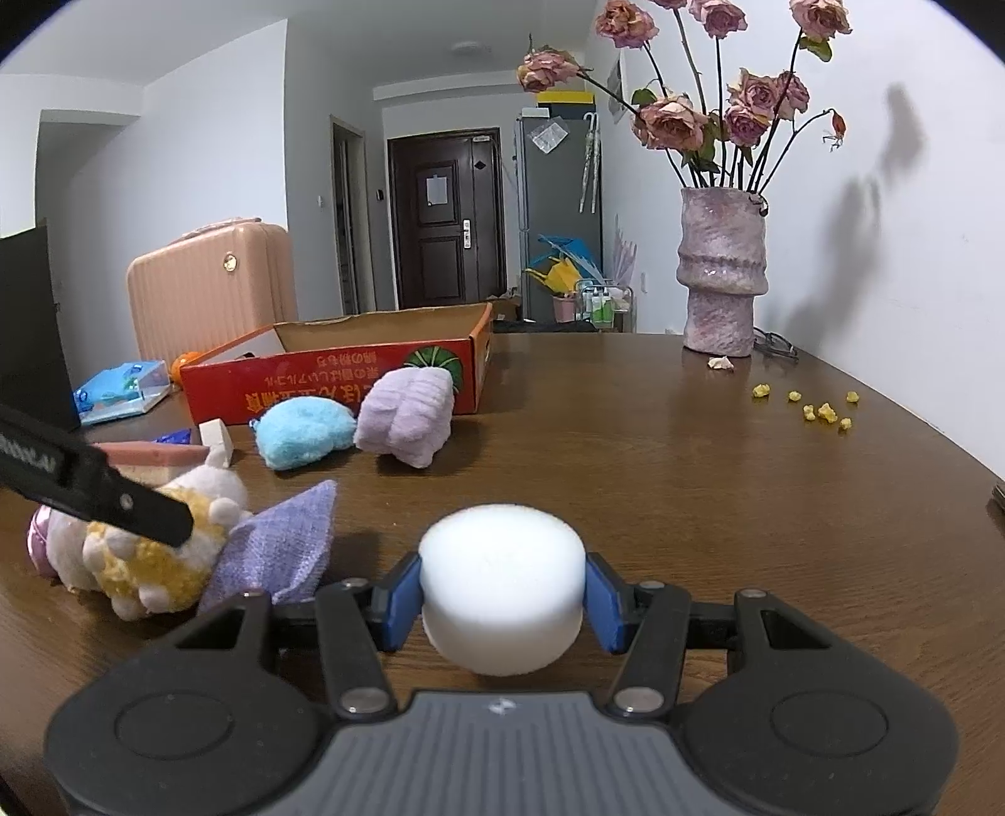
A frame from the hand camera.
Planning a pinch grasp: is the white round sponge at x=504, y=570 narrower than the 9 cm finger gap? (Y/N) Y
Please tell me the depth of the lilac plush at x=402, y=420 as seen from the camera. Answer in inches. Estimated at 12.0 in.
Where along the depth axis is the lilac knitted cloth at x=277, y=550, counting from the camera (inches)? About 7.0 in.
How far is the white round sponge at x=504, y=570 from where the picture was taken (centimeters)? The depth is 12.6 cm.
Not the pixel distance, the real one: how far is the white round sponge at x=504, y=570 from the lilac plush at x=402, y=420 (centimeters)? Estimated: 19.9 cm.
